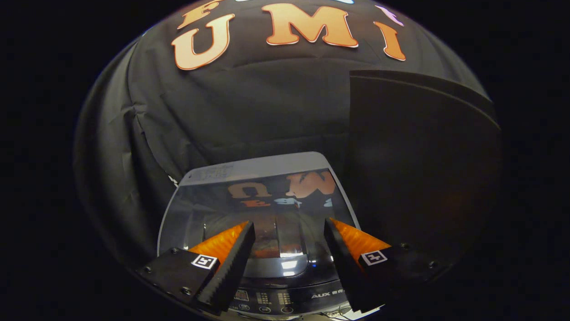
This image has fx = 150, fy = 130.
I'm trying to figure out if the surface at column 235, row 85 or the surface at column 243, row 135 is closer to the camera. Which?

The surface at column 235, row 85.

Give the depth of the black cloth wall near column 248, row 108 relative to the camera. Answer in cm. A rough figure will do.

51cm.

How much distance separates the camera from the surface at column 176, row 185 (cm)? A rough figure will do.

72cm.

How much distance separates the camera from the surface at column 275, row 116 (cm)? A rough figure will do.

53cm.

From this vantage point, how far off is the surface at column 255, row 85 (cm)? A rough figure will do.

46cm.

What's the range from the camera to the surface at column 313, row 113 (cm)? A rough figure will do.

53cm.

